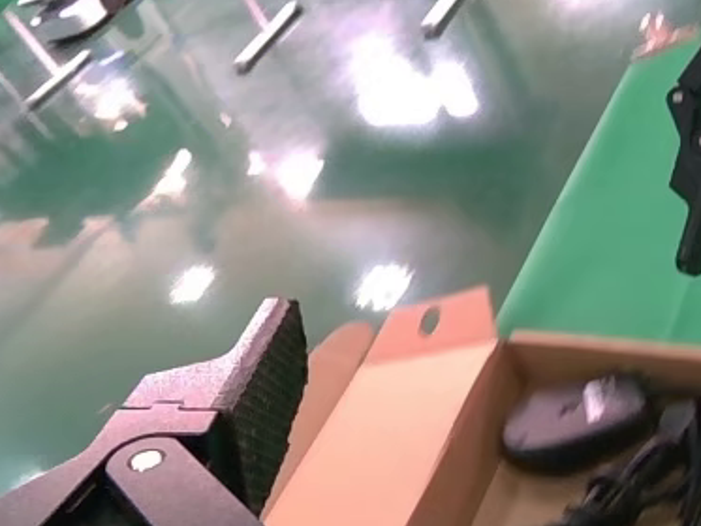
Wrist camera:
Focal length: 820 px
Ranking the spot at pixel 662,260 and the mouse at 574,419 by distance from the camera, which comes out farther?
spot at pixel 662,260
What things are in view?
In view are an open cardboard box, a black computer mouse, a black cable, a green surface, a shiny floor and parts of a gripper.
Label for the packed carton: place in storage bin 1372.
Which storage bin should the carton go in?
The carton should go in storage bin 1372.
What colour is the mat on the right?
The mat on the right is green.
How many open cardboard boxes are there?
There is one open cardboard box.
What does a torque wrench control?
How tightly a fastener is turned
